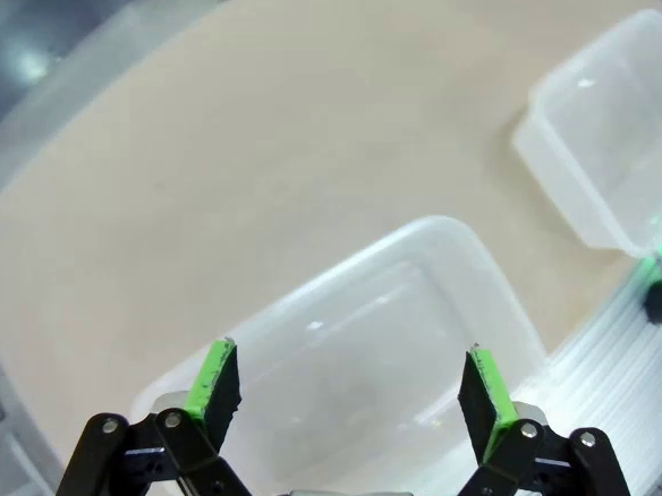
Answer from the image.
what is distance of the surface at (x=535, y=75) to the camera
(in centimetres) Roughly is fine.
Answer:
45
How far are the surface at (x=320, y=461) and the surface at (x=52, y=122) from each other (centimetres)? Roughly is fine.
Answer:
157
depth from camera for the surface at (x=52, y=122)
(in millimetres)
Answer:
1289
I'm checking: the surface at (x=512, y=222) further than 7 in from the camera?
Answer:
yes
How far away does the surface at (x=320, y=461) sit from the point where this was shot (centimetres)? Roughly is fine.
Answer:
39
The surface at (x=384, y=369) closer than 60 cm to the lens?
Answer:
yes
